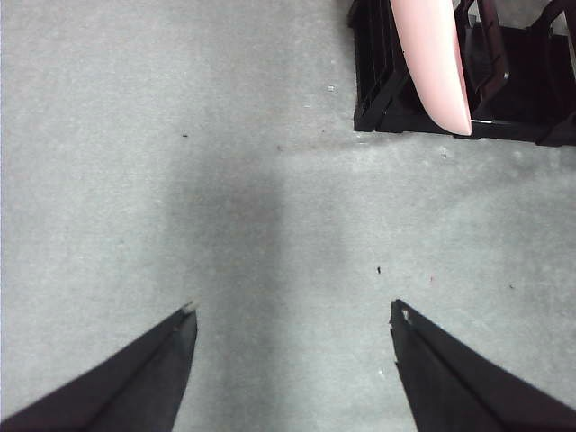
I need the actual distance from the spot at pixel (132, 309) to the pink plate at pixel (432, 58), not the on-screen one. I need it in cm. 23.8
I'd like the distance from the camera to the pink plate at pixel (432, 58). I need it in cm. 21.9
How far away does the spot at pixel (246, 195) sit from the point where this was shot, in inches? 12.2
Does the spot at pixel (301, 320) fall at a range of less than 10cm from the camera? No
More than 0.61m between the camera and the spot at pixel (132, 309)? No
